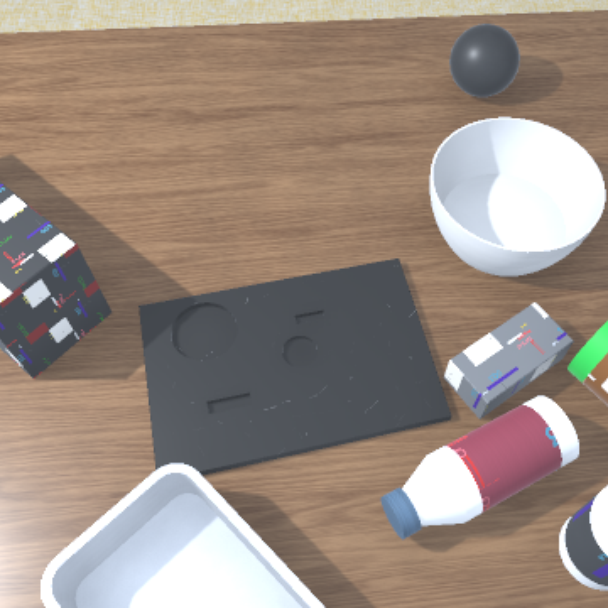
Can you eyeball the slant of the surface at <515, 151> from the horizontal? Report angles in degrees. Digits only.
73
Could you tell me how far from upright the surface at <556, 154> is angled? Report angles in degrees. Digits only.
11
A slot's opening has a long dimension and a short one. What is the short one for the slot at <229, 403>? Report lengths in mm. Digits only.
10
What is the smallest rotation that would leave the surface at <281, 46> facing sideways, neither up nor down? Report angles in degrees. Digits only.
90
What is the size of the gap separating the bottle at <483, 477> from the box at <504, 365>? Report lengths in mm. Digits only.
11
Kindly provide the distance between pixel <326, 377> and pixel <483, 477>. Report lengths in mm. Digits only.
140
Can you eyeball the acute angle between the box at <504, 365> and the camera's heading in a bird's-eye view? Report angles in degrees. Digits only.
58
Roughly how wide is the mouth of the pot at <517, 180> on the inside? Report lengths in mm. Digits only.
136
